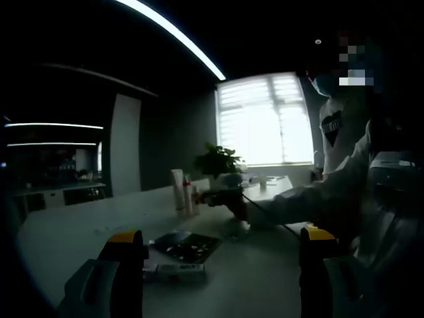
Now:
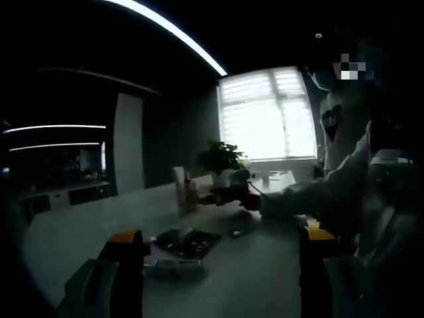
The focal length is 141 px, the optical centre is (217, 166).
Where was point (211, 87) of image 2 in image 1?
[209, 90]
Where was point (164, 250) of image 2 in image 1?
[163, 253]
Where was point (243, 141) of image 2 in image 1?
[240, 145]
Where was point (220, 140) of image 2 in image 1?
[218, 144]
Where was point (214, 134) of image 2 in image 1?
[211, 138]
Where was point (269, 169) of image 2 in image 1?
[266, 174]
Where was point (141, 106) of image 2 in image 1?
[139, 107]
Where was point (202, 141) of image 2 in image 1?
[199, 145]
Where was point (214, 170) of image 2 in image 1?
[212, 174]
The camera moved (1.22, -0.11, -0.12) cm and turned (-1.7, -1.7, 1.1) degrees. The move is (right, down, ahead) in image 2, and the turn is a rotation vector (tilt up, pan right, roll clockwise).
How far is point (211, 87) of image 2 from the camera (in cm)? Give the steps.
In image 1: (209, 90)
Lens distortion: too large to triangulate
Estimated depth: about 253.2 cm
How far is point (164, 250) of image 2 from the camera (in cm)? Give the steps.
In image 1: (163, 253)
Lens distortion: too large to triangulate
Estimated depth: about 27.8 cm
